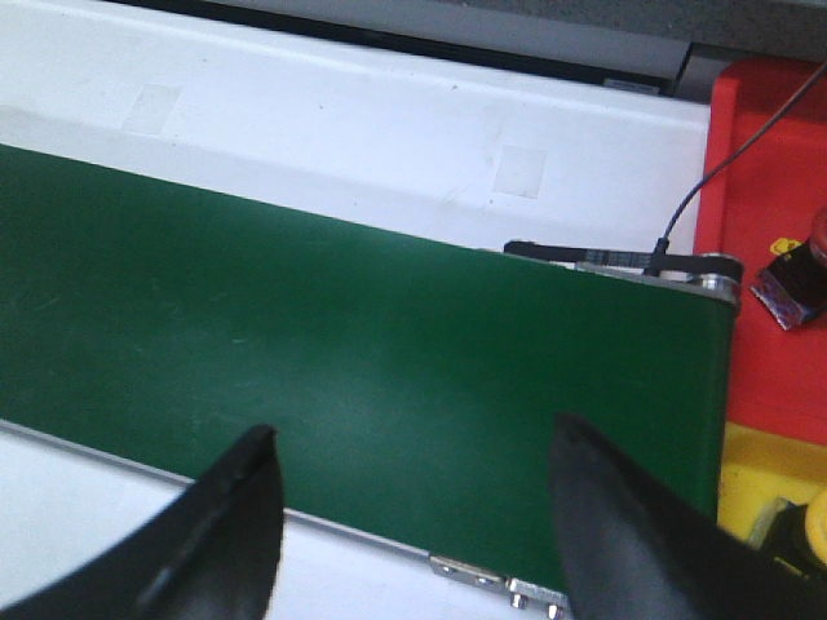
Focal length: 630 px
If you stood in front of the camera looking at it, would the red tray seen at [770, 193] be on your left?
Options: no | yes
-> yes
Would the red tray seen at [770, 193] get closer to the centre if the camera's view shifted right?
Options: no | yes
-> yes
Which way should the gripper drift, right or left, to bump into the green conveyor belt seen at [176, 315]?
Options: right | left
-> left
